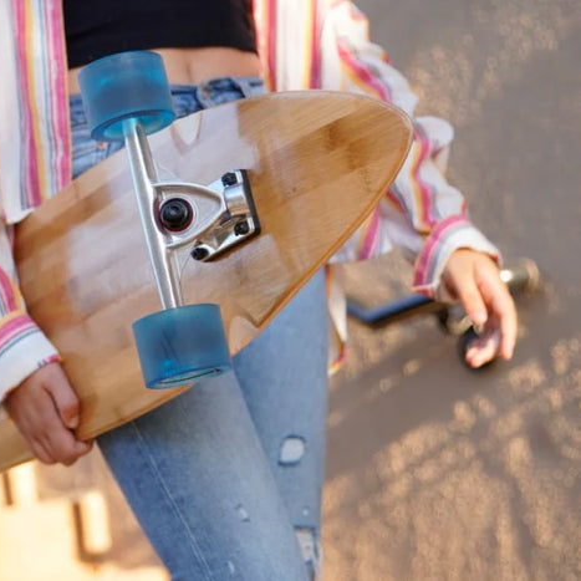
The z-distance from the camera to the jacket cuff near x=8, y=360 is 1.7 m.
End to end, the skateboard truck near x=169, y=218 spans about 0.3 m.
